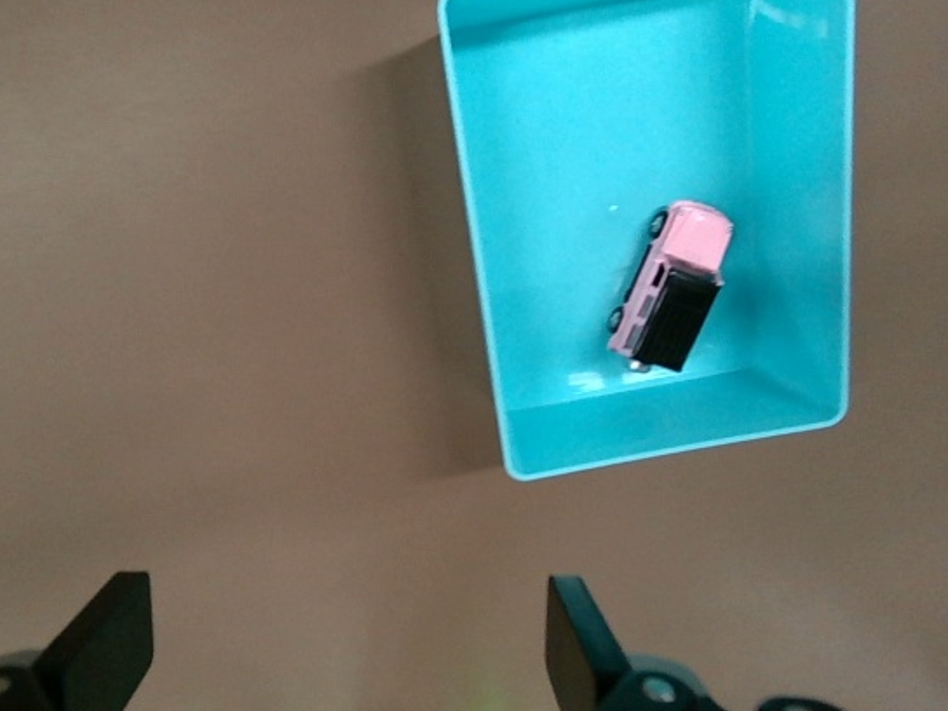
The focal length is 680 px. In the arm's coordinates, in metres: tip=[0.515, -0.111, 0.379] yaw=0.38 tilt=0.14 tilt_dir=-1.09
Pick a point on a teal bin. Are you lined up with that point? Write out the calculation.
Teal bin: pixel (626, 82)
Going straight down, the gripper lands at: (373, 298)
Gap right in the picture: about 0.188 m
Gap up in the picture: about 0.160 m
Picture right, in the arm's axes = (cos(yaw), sin(yaw)) = (cos(0.38), sin(0.38)) = (0.929, 0.371)
Picture up, in the arm's axes = (-sin(yaw), cos(yaw)) = (-0.371, 0.929)
Move = gap right * picture right + gap up * picture up = 0.188 * (0.929, 0.371) + 0.160 * (-0.371, 0.929) = (0.115, 0.218) m
Target = tip + move = (0.515, -0.111) + (0.115, 0.218) = (0.630, 0.107) m
Distance to move = sqrt(0.115^2 + 0.218^2) = 0.246 m
Lined up (within 0.02 m)? 0.246 >= 0.02, so no
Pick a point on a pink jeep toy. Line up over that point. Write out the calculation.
Pink jeep toy: pixel (657, 325)
Going straight down, the gripper lands at: (373, 298)
Gap right in the picture: about 0.208 m
Gap up in the picture: about -0.012 m
Picture right, in the arm's axes = (cos(yaw), sin(yaw)) = (cos(0.38), sin(0.38)) = (0.929, 0.371)
Picture up, in the arm's axes = (-sin(yaw), cos(yaw)) = (-0.371, 0.929)
Move = gap right * picture right + gap up * picture up = 0.208 * (0.929, 0.371) + (-0.012) * (-0.371, 0.929) = (0.198, 0.066) m
Target = tip + move = (0.515, -0.111) + (0.198, 0.066) = (0.713, -0.045) m
Distance to move = sqrt(0.198^2 + 0.066^2) = 0.209 m
Lined up to begin with (within 0.02 m)? 0.209 >= 0.02, so no
